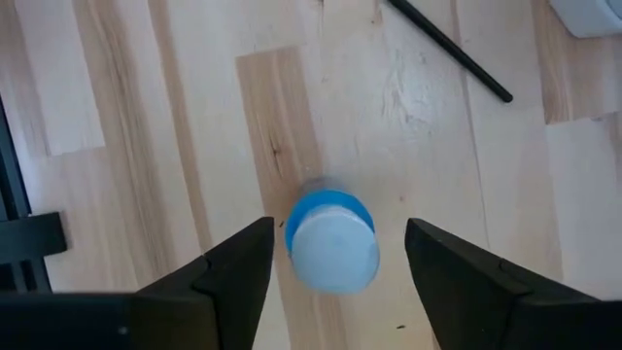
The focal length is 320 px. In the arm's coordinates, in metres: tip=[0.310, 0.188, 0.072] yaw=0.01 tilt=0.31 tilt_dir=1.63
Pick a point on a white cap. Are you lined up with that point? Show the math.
White cap: at (335, 254)
Spot straight below the gripper: (341, 229)
Gap right in the picture ≈ -0.002 m
Gap up in the picture ≈ -0.008 m
Picture right, in the arm's axes = (cos(yaw), sin(yaw)) = (cos(0.01), sin(0.01)) = (1.000, 0.010)
Picture up, in the arm's axes = (-sin(yaw), cos(yaw)) = (-0.010, 1.000)
Move = gap right × picture right + gap up × picture up = -0.002 × (1.000, 0.010) + (-0.008) × (-0.010, 1.000) = (-0.002, -0.008) m
New position = tip + move = (0.310, 0.188) + (-0.002, -0.008) = (0.308, 0.180) m
Distance to move = √((-0.002)² + (-0.008)²) = 0.008 m
Lined up (within 0.02 m)? 0.008 < 0.02, so yes
